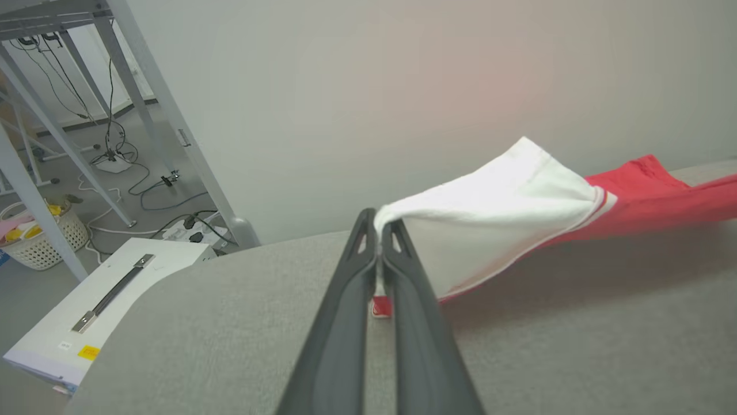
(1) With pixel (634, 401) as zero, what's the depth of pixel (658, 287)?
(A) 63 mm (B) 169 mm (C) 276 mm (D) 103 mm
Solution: A
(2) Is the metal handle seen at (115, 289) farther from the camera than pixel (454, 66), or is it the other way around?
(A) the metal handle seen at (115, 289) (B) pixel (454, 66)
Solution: A
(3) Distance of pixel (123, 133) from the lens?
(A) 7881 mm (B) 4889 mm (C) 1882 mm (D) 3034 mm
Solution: C
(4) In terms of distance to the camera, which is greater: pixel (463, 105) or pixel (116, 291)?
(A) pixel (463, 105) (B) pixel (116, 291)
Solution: B
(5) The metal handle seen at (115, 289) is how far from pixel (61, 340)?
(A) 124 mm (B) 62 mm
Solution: A
